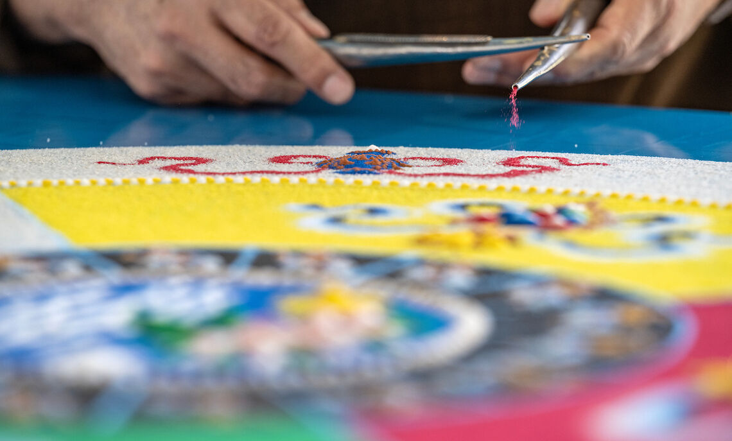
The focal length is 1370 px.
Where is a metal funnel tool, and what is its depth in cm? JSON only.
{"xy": [427, 47], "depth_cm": 71.1}
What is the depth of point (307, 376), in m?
0.389
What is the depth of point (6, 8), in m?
0.962
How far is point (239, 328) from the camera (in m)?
0.408
